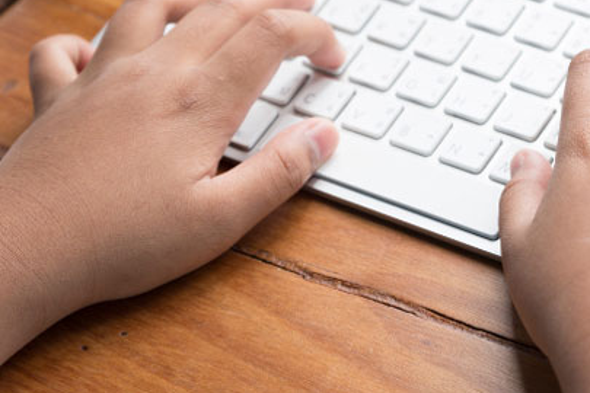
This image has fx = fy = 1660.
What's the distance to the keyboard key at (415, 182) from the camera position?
About 56.8 centimeters.
